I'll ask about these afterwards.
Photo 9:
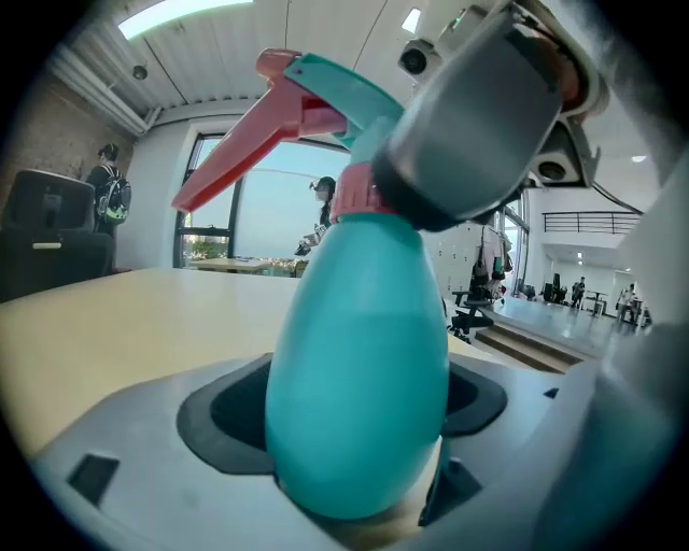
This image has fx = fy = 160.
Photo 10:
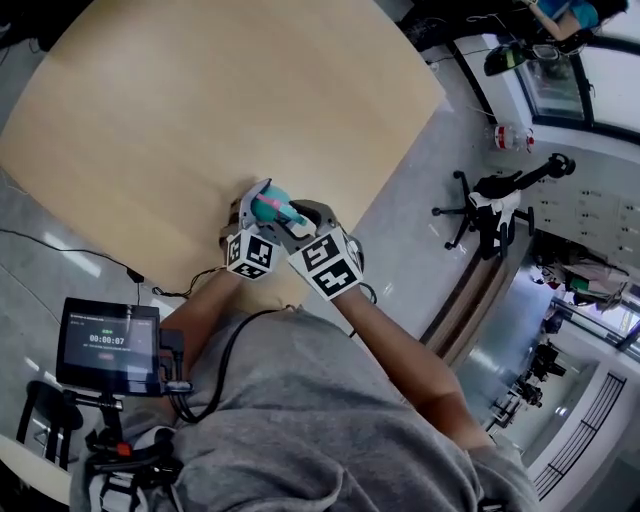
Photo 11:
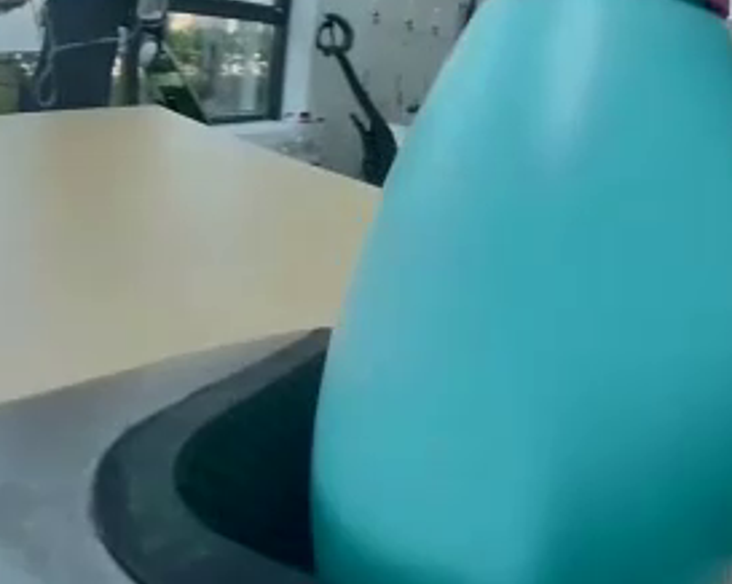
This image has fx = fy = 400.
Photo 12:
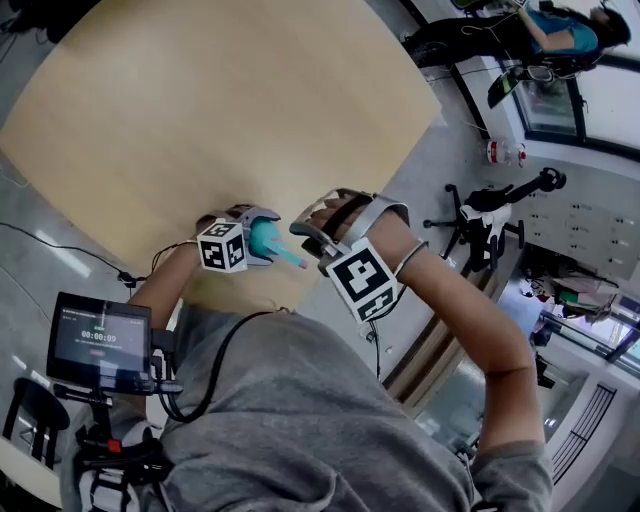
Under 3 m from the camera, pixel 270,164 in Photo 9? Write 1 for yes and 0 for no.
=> 1
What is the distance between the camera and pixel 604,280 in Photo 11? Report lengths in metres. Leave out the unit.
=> 0.05
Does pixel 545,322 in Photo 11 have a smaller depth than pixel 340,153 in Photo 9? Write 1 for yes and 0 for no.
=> 1
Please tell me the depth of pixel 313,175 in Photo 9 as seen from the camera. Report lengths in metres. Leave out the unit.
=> 1.92
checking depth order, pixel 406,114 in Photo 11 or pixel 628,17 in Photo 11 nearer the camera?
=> pixel 628,17 in Photo 11
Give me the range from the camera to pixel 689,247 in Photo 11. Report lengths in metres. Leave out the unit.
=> 0.04
